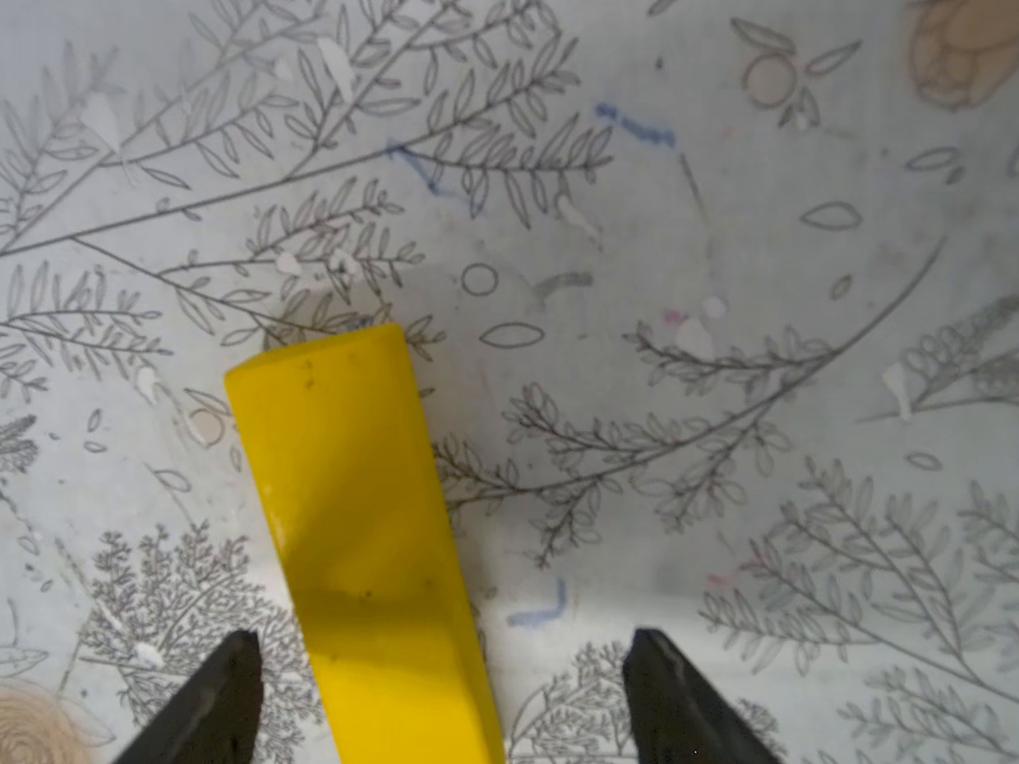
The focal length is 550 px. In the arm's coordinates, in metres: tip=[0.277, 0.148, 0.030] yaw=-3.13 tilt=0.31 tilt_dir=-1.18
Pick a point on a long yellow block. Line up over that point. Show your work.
Long yellow block: pixel (329, 412)
Going straight down, the gripper lands at: (450, 647)
Gap right in the picture: about -0.021 m
Gap up in the picture: about 0.039 m
Picture right, in the arm's axes = (cos(yaw), sin(yaw)) = (cos(-3.13), sin(-3.13)) = (-1.000, -0.012)
Picture up, in the arm's axes = (-sin(yaw), cos(yaw)) = (0.012, -1.000)
Move = gap right * picture right + gap up * picture up = -0.021 * (-1.000, -0.012) + 0.039 * (0.012, -1.000) = (0.021, -0.039) m
Goal = tip + move = (0.277, 0.148) + (0.021, -0.039) = (0.298, 0.109) m
Distance to move = sqrt(0.021^2 + (-0.039)^2) = 0.044 m
Lined up to begin with (within 0.02 m)? 0.044 >= 0.02, so no
